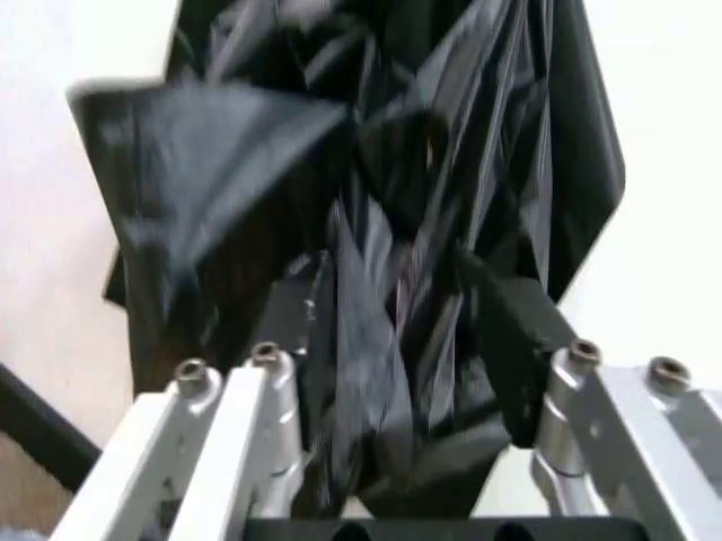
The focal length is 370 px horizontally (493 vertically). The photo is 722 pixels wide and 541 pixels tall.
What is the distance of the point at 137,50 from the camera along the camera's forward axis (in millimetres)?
308

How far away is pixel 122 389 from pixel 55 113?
0.669 ft

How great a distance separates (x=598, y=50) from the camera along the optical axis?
0.25m

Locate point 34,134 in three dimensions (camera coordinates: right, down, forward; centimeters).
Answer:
(-30.0, -9.7, 33.7)

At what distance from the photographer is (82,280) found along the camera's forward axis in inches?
13.89

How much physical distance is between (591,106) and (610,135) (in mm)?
18

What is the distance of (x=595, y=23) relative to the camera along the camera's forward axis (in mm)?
247

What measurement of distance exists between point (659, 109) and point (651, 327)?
11.8 cm

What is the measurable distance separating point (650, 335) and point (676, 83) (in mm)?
135

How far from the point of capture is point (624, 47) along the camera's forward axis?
0.25m

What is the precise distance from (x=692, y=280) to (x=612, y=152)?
0.380ft

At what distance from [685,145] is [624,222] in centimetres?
5.2

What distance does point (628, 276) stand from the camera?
0.27m

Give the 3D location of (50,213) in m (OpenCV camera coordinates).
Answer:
(-0.294, -0.043, 0.348)

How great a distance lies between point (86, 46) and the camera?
31.5cm

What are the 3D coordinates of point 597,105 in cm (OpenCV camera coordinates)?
(14.4, -7.6, 21.7)

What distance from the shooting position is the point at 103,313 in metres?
0.36

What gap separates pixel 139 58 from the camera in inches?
12.14

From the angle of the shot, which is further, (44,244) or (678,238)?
(44,244)

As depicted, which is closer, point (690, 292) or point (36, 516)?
point (690, 292)
